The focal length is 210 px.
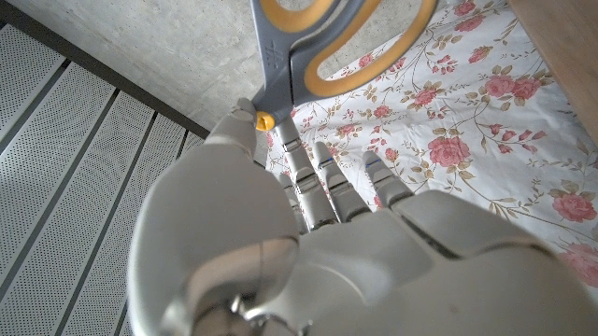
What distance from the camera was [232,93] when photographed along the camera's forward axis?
48.55 inches

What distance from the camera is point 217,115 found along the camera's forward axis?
4.634 feet

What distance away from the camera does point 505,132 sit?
46.6 cm

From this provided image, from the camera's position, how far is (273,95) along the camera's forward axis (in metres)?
0.120

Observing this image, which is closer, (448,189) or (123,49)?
(448,189)

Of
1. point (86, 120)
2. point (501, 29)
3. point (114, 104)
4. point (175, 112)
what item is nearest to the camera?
point (501, 29)

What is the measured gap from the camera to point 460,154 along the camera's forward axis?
0.494m

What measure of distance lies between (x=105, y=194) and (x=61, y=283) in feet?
1.173

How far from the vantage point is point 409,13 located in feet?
2.578

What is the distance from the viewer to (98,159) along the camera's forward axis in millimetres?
1022

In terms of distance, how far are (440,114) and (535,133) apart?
0.183 m

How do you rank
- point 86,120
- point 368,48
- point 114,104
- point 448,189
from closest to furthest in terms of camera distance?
point 448,189 < point 368,48 < point 86,120 < point 114,104

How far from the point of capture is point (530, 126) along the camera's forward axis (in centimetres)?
44.6

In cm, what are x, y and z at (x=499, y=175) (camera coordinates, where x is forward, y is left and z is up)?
(43.7, -43.2, -0.5)

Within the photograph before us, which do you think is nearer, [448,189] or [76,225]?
[448,189]

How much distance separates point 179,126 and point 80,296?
0.936 m

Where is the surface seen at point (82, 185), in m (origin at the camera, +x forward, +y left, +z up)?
(0.955, 0.973, -0.050)

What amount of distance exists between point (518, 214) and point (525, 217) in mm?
11

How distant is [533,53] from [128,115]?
64.77 inches

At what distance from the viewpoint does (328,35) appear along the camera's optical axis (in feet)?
0.303

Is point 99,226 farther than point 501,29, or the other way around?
point 99,226

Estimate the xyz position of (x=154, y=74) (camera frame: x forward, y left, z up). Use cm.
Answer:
(115.8, 77.8, 51.0)

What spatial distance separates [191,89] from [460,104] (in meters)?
1.289
